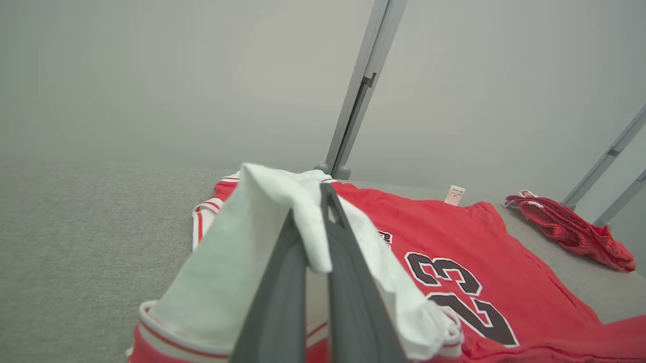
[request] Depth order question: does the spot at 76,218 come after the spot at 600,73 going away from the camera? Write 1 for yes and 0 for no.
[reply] 0
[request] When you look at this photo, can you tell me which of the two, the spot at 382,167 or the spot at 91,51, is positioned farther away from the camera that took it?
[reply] spot at 382,167
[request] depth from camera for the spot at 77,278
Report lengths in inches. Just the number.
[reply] 6.8
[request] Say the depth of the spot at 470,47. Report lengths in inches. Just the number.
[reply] 24.2
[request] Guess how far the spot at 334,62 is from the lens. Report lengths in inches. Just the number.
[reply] 22.5
